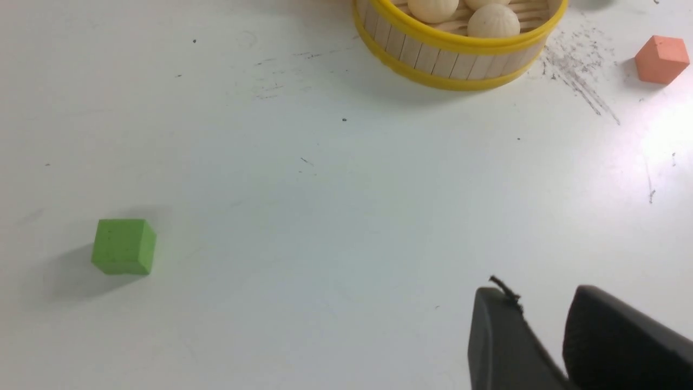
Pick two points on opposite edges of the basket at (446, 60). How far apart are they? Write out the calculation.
Physical size ≈ 18.2 cm
Edge pixels: (366, 45), (543, 45)
Size in pixels = 543 − 366 = 177 px
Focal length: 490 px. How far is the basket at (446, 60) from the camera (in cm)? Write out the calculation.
Depth = focal length × physical size / size in pixels = 490 × 18.2 / 177 = 50.4 cm
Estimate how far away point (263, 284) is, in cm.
40.4
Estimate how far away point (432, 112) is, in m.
0.501
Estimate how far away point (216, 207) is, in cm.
43.2
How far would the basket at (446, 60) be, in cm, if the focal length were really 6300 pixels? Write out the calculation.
Depth = focal length × physical size / size in pixels = 6300 × 18.2 / 177 = 647.8 cm
